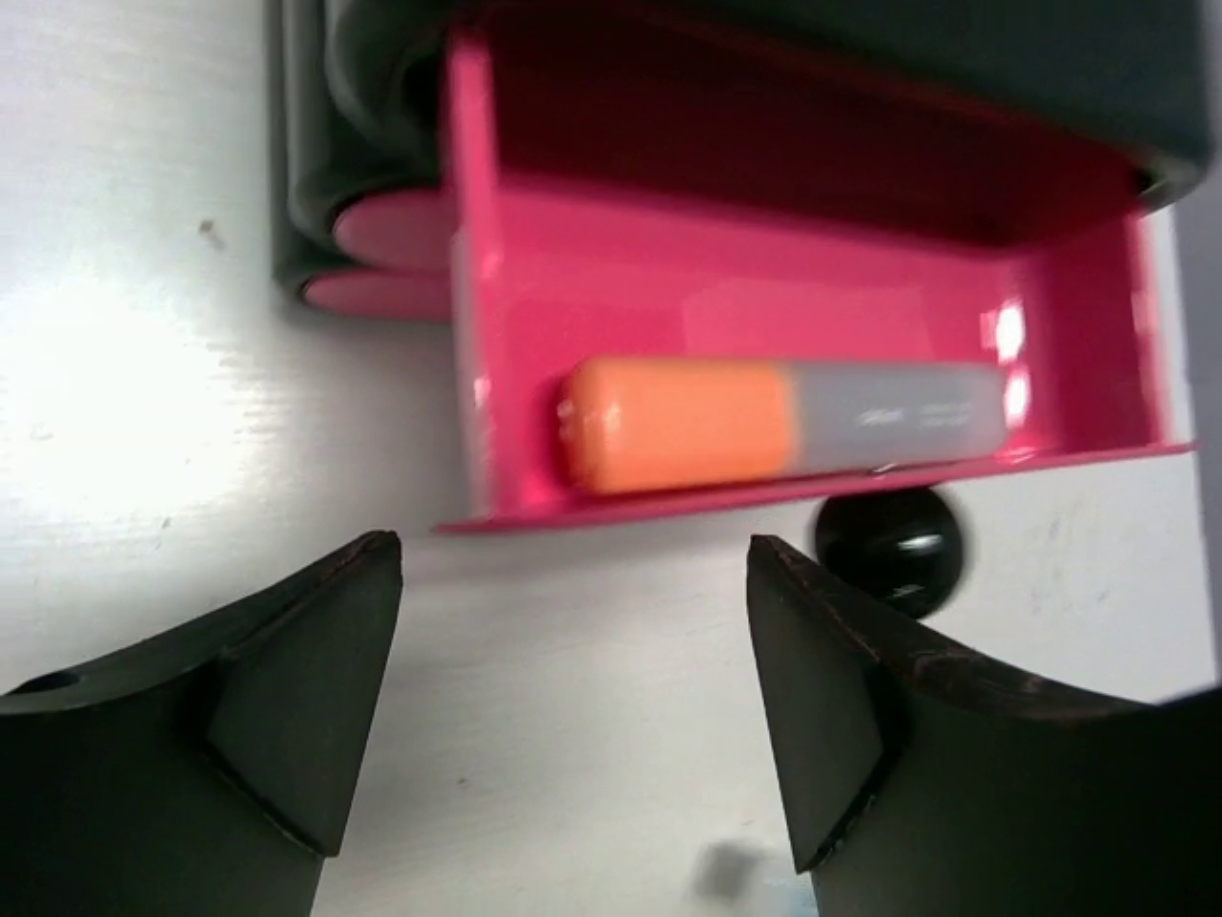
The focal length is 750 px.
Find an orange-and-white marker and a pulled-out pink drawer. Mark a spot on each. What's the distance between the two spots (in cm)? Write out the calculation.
Orange-and-white marker: at (764, 421), depth ≈ 13.7 cm
Pulled-out pink drawer: at (764, 287), depth ≈ 16.4 cm
Offset across the image ≈ 3.1 cm
Depth offset = 16.4 - 13.7 = 2.7 cm
Total distance = √(offset across the image² + depth offset²) = √(3.1² + 2.7²) = 4.1 cm
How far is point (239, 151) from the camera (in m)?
0.239
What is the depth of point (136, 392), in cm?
22.2
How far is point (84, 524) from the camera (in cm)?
21.4
